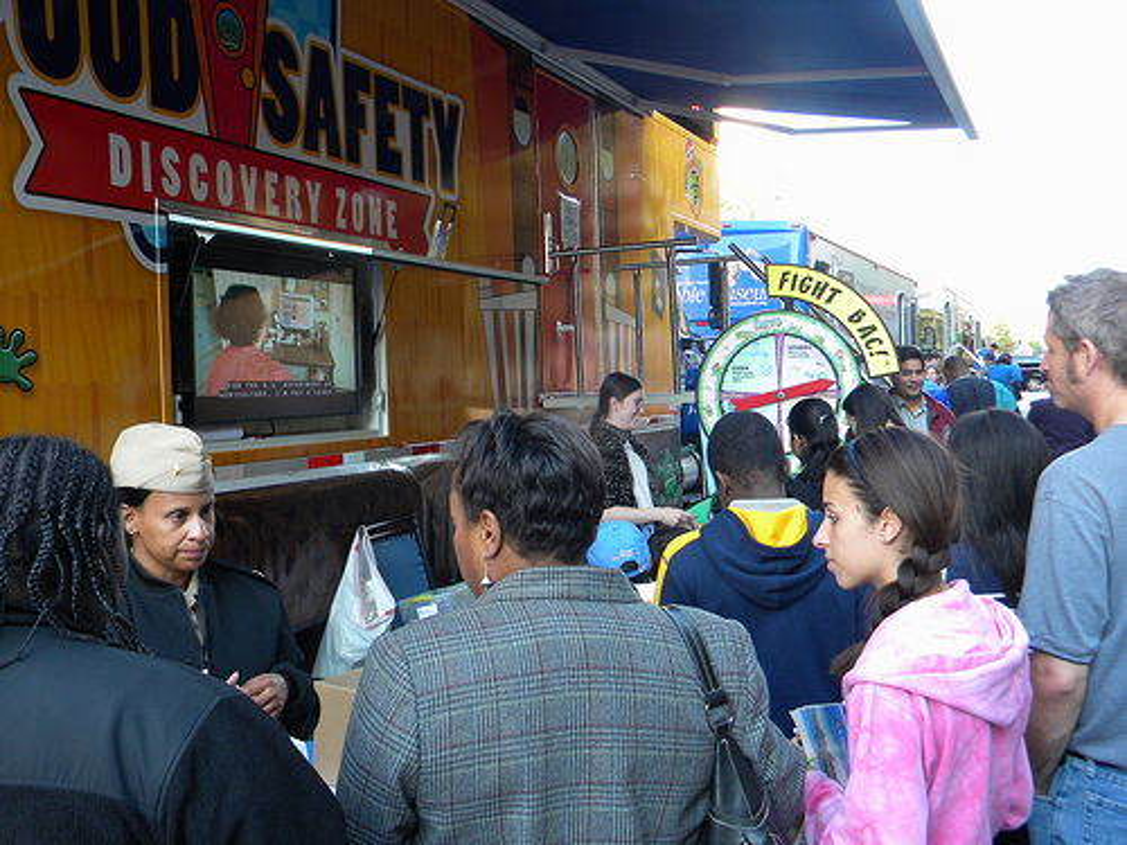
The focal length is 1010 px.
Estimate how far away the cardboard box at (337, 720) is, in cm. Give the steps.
Opposite edges: (356, 668), (330, 786)
True size: about 35.1 cm
Size in pixels = sqrt((356 - 330)^2 + (786 - 668)^2) = 121 px
Depth = focal length * true size / size in pixels = 1010 * 35.1 / 121 = 293.0 cm
